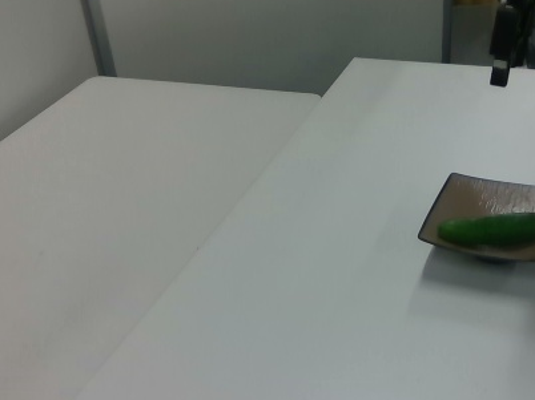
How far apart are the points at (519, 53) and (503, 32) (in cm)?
12.9
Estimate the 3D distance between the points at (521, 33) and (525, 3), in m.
0.04
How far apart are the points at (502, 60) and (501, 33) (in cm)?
3.9
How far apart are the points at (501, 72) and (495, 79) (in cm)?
1.1
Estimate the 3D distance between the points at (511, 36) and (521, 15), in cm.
3.9
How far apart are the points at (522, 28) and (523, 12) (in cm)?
2.0
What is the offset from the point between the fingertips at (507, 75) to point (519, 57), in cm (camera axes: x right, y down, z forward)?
2.3, -3.0, 2.5
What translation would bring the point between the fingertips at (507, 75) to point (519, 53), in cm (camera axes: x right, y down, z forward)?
2.2, -3.5, 2.2
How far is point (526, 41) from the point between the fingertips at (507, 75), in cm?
5.6
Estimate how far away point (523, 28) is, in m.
1.02
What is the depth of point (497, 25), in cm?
99.4
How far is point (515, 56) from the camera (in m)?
1.12
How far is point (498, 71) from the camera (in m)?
1.03
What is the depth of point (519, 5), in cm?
100.2
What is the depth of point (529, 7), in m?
1.04
